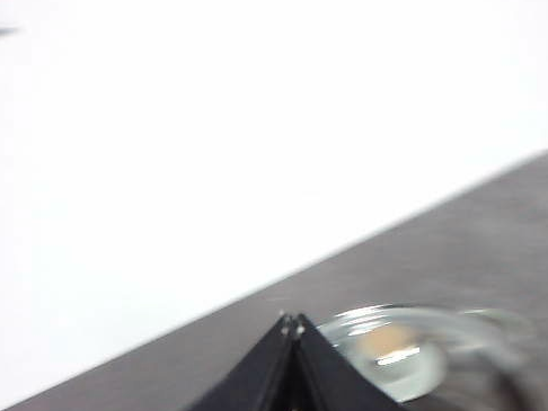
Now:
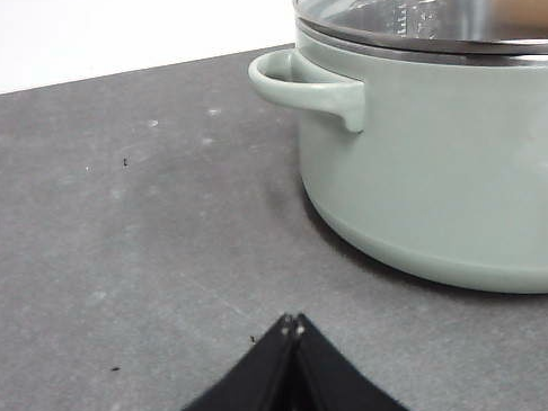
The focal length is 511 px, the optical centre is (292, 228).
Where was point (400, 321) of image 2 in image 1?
out of view
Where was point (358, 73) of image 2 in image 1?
out of view
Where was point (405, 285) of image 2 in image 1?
out of view
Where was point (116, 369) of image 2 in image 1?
out of view
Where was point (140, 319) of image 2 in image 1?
out of view
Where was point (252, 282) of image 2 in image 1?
out of view
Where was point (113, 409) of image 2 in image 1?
out of view
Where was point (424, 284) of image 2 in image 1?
out of view
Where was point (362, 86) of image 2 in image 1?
out of view
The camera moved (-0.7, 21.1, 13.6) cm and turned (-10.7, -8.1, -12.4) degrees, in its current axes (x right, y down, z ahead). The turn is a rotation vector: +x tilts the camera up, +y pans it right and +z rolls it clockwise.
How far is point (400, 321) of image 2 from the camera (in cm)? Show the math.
In image 1: out of view, so can't triangulate
Depth ~ 27.6 cm
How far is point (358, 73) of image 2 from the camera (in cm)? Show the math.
In image 1: out of view, so can't triangulate
Depth ~ 23.6 cm
